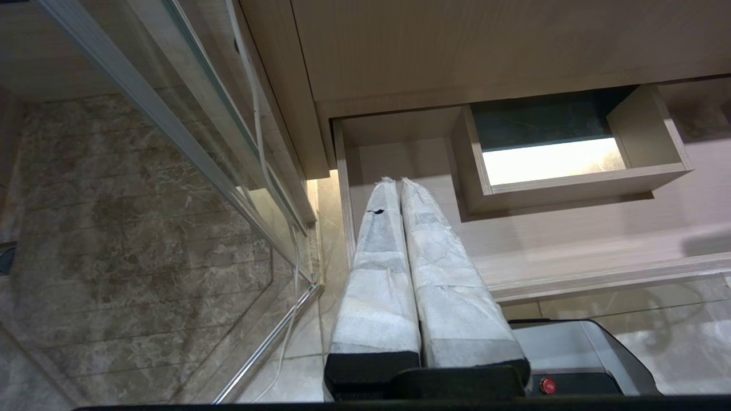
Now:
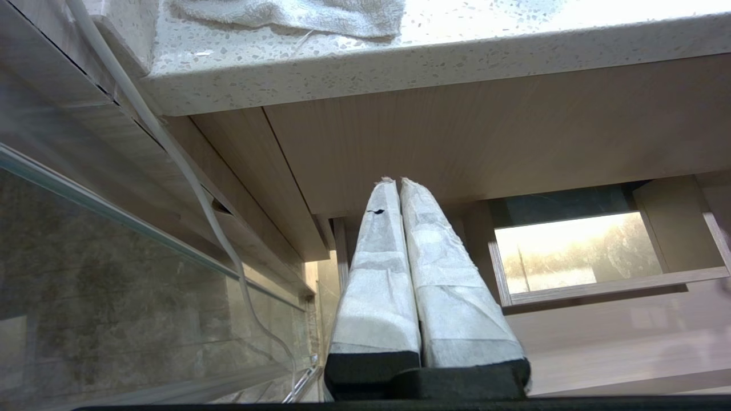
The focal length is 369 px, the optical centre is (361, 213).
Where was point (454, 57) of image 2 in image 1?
out of view
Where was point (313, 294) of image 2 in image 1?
[314, 221]
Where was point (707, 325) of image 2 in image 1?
[669, 227]
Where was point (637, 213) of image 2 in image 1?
[611, 141]
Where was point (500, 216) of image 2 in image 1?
[485, 137]
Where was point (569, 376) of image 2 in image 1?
[547, 270]
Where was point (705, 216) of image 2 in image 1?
[665, 121]
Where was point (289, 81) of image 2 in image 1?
out of view
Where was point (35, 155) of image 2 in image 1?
out of view
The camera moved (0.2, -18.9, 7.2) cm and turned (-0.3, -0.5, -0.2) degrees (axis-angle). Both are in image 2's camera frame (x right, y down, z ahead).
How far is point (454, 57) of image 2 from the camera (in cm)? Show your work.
Same point in image 1: out of view, so can't triangulate
Estimated depth ~ 22.9 cm
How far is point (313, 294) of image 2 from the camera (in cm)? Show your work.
Same point in image 1: (314, 221)
Lens distortion: small
Without the rotation = (314, 221) rotated by (0.3, 0.5, 0.2) degrees = (317, 219)
Parallax in y = 219 - 294 = -75 px
Pixels from centre = 219 - 213 = 6 px
Depth = (focal length * move down - pixels from centre * move ahead) / parallax = (369 * (-18.9) - 6 * 7.2) / (-75) = (-6974.1 - 43.2) / (-75) = -7017.3 / (-75) = 93.6 cm
